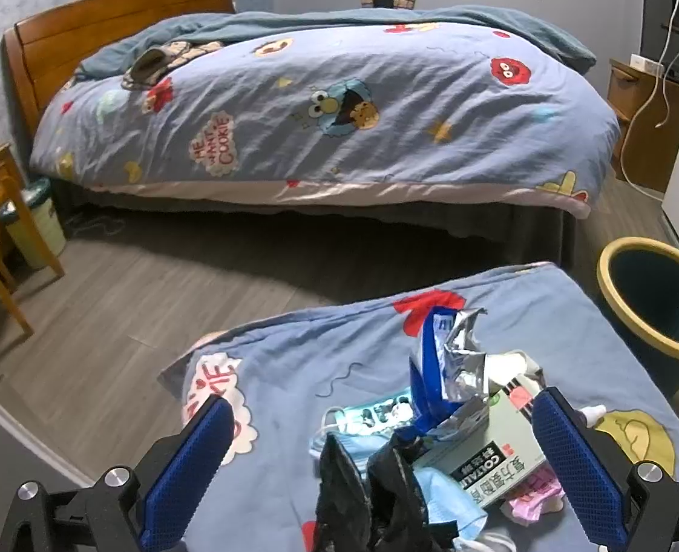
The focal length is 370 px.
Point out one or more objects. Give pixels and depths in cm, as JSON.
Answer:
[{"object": "green box", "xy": [480, 448], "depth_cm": 26.3}, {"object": "blue cartoon cloth", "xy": [276, 394], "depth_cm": 37.8}, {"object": "black plastic bag", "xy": [373, 522], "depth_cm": 19.1}, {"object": "foil wrapper", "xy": [457, 370], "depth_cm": 30.9}, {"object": "big bed", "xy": [323, 111], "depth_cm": 69.1}]

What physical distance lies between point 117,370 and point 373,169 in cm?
70.4

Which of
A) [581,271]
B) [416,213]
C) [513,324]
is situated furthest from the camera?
[581,271]

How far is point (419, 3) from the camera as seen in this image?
2395 millimetres

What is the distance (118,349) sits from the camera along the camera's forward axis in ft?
2.539

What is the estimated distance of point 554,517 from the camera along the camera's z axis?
23.7 centimetres

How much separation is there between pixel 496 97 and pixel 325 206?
1.382ft

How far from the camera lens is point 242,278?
3.008 ft

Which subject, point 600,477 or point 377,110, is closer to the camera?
point 600,477

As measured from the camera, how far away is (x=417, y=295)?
0.465 metres

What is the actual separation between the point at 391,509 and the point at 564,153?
20.11 inches

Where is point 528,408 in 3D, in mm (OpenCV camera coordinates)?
(148, 105, 256)

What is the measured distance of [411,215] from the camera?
2.405 feet

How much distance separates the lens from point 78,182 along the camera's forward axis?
1126 mm

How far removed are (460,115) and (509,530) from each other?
1.948 feet

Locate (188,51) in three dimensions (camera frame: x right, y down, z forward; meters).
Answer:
(-0.506, -0.717, 0.974)

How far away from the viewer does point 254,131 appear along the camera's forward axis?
76.7 centimetres

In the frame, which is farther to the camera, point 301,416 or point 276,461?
point 301,416
